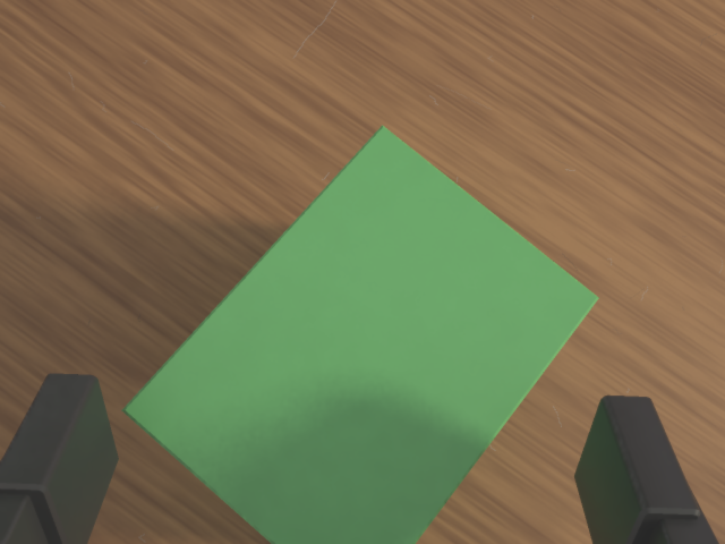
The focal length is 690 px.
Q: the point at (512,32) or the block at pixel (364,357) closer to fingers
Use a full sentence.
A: Between the point at (512,32) and the block at pixel (364,357), the closer to the fingers is the block at pixel (364,357).
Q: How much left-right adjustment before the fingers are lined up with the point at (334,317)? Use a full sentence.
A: Lining my fingers up with the point at (334,317) takes a sideways move of 0.3 cm left.
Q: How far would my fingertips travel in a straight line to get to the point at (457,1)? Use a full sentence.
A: Measured at the fingertips, my distance to the point at (457,1) is 16.5 cm.
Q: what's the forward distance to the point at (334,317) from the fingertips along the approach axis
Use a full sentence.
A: The axial distance from the jaws to the point at (334,317) is 2.1 cm.
